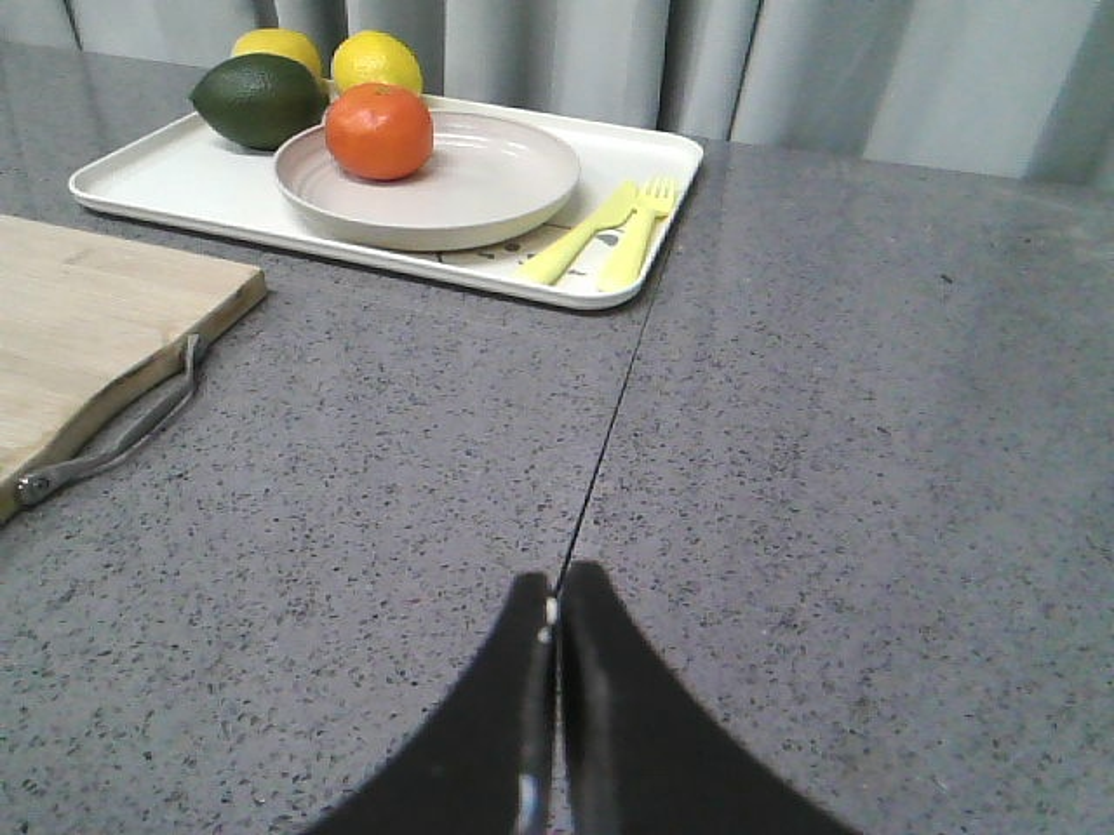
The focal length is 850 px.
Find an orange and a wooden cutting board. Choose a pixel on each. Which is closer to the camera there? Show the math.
Orange: at (376, 126), depth ≈ 55.5 cm
Wooden cutting board: at (98, 308), depth ≈ 42.9 cm
Depths: 42.9 < 55.5
Closer: wooden cutting board
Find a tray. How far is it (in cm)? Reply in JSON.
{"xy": [183, 178], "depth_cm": 58.9}
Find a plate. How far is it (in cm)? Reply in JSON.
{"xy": [496, 178], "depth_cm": 61.4}
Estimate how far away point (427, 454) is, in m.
0.375
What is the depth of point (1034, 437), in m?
0.406
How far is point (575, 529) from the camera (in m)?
0.344
